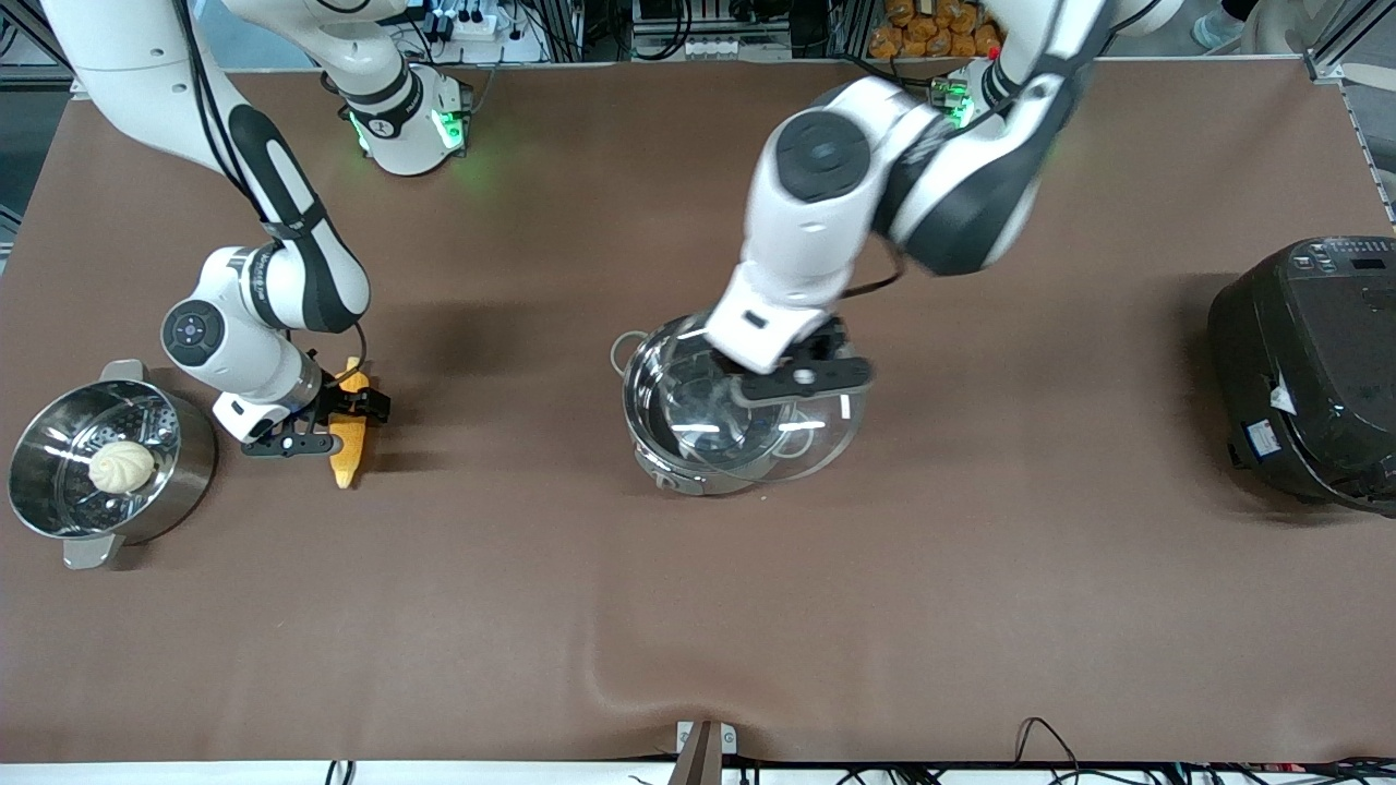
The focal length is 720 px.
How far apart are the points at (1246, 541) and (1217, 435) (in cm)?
15.8
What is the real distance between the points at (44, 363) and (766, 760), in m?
1.28
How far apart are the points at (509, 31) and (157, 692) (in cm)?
202.5
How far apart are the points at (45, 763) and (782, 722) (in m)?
0.99
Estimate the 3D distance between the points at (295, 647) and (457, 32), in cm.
197.1
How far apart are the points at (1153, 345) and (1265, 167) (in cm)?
43.3
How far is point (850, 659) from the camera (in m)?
0.98
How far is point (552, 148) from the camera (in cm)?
128.4
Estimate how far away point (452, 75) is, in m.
1.33
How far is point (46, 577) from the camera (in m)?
1.04
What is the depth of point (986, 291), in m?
1.18
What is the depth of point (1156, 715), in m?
0.95
